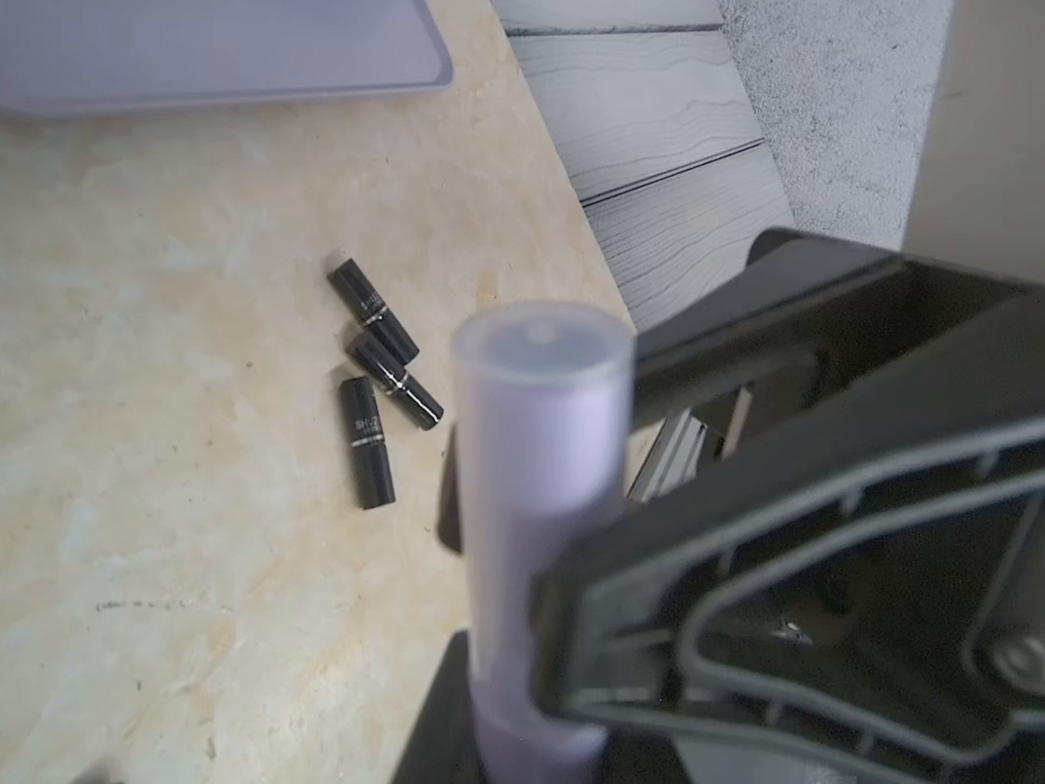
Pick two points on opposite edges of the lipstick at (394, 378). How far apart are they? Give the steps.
Physical span ≈ 7.8 cm
Edge pixels: (355, 338), (437, 422)
Span in the image = √((437 - 355)² + (422 - 338)²) = 117 px
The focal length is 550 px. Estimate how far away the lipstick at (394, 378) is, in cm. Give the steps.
Depth = focal length · physical span / span in the image = 550 · 7.8 / 117 = 36.7 cm
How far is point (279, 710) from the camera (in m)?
0.267
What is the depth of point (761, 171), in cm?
65.4
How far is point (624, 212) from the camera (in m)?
0.722
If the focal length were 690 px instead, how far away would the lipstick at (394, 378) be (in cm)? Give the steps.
Depth = focal length · physical span / span in the image = 690 · 7.8 / 117 = 46.0 cm
